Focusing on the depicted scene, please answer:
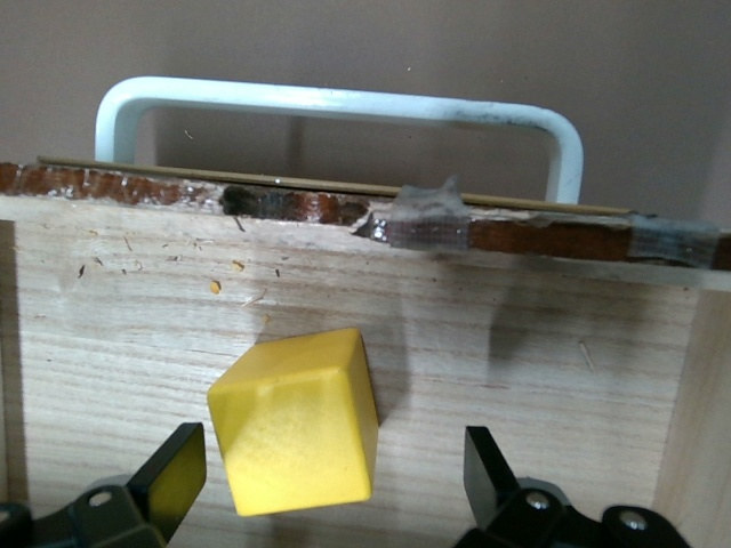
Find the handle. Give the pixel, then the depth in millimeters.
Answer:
[331,101], 145 millimeters

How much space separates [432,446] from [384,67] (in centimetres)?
22.4

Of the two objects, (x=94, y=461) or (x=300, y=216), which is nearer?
(x=300, y=216)

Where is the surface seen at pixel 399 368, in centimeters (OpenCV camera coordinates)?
(1.3, 4.0, 19.3)

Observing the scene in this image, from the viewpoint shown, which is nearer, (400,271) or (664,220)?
(664,220)

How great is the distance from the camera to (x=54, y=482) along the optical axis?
21.4cm

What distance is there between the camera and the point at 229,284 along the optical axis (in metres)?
0.19

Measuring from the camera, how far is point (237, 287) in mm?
191

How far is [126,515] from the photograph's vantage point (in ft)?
0.33

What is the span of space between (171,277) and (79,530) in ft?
0.37

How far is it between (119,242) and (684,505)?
0.26 metres

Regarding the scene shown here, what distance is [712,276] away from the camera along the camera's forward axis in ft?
0.36

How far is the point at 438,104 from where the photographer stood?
14.2 centimetres

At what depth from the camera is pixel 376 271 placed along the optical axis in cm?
18.6

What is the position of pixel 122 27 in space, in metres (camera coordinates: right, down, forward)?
(-0.161, -0.162, 0.287)

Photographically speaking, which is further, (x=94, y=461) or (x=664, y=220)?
(x=94, y=461)

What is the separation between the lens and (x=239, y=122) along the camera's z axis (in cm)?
29.2

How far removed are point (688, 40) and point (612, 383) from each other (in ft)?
0.71

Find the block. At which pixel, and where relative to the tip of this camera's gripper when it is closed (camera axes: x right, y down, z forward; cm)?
(296, 424), offset (-1.3, -1.0, -1.7)
